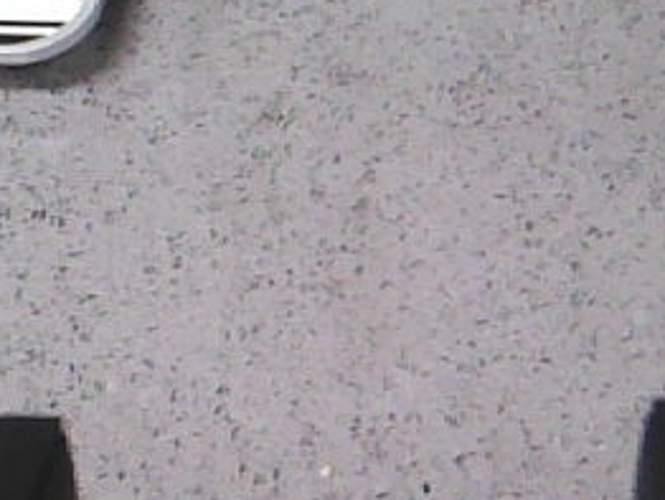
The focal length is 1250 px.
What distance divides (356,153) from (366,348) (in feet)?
0.177

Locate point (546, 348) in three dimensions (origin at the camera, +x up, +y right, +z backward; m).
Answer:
(-0.023, 0.049, -0.290)

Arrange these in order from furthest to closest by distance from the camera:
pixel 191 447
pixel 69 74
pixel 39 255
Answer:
pixel 69 74, pixel 39 255, pixel 191 447

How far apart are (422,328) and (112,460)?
7.6cm

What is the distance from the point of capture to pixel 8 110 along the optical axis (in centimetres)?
32.7

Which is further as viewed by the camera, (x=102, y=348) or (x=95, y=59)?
(x=95, y=59)

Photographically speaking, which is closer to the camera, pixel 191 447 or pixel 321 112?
pixel 191 447

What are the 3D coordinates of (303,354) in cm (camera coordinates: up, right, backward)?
(-2.4, -0.7, -29.2)

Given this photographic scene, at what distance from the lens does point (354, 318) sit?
295mm

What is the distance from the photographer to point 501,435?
0.921 feet

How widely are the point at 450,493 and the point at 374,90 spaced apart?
0.109m

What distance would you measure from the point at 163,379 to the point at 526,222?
9.5 centimetres

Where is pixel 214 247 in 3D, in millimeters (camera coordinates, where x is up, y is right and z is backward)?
(1, -29, -306)

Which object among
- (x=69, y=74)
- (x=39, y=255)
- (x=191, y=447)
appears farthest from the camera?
(x=69, y=74)

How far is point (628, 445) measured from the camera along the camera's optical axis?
0.279 metres

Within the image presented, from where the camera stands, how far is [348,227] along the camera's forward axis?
0.307 m

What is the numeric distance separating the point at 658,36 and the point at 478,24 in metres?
0.048

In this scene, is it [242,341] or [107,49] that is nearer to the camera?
[242,341]

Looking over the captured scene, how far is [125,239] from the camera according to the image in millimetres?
307

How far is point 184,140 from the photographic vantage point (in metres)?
0.321

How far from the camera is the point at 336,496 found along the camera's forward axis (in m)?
0.275

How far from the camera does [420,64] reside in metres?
0.330

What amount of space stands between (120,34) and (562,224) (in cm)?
13.0
